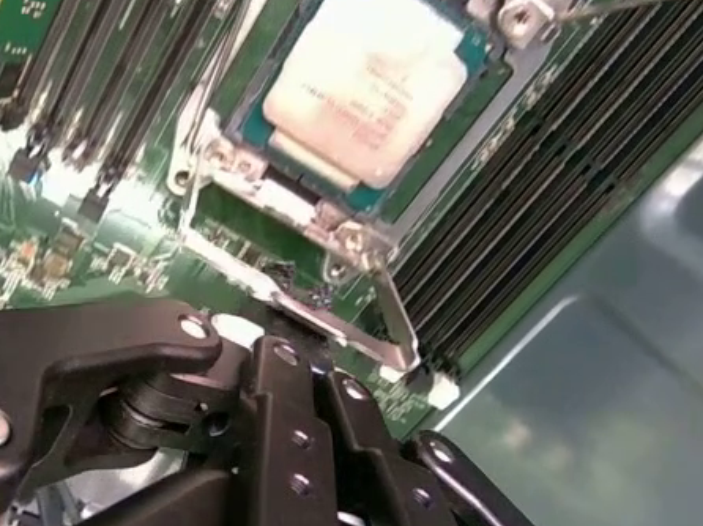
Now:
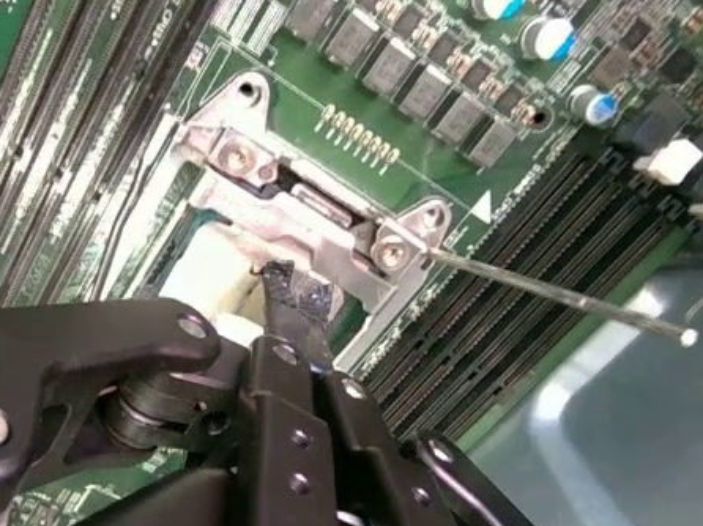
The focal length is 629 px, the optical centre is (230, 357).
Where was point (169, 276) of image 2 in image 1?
[294, 44]
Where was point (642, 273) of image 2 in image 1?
out of view
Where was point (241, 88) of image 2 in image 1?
out of view
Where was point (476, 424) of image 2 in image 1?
[583, 232]
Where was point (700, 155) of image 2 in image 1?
out of view
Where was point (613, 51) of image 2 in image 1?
out of view
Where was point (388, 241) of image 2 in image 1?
[518, 2]
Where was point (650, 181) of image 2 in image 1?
out of view
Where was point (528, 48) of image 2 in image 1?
out of view
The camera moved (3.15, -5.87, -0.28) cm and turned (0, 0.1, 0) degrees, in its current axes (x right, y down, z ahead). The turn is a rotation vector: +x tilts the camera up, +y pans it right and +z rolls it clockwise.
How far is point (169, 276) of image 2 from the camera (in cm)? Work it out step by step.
In image 1: (294, 44)
Lens distortion: small
Corrected for the turn = (294, 44) rotated by (0, -0.1, 0) degrees = (293, 44)
Parallax in y = 44 - 276 = -232 px
Pixels from centre = 44 - 357 = -313 px
Depth = (focal length × move down - pixels from centre × move ahead) / parallax = (629 × (-5.87) - (-313) × (-0.28)) / (-232) = (-3692.23 - 87.64) / (-232) = -3779.87 / (-232) = 16.3 cm
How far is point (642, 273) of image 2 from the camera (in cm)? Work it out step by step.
In image 1: out of view, so can't triangulate
Estimated depth ≈ 16.7 cm
